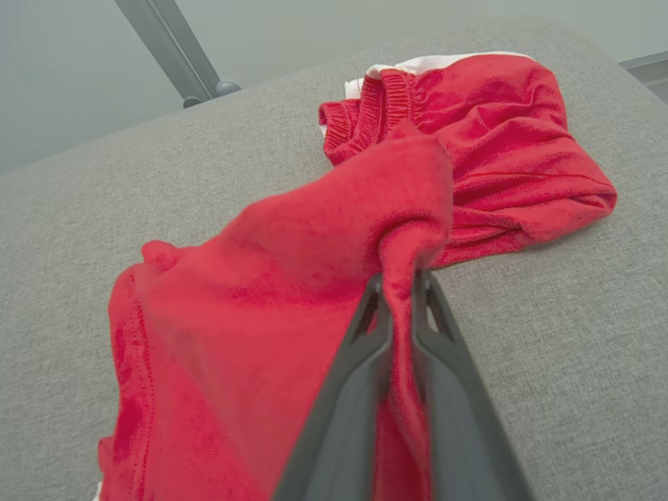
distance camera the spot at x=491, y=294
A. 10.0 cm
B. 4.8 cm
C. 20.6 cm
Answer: C. 20.6 cm
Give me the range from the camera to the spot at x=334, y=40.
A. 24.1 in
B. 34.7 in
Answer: A. 24.1 in
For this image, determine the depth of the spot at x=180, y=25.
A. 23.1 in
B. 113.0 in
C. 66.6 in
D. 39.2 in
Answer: A. 23.1 in
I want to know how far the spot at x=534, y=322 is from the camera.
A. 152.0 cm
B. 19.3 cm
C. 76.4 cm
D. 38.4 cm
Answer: B. 19.3 cm
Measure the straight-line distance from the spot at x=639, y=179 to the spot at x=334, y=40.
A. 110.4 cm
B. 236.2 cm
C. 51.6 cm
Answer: C. 51.6 cm
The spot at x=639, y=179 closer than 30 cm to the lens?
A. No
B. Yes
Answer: B. Yes
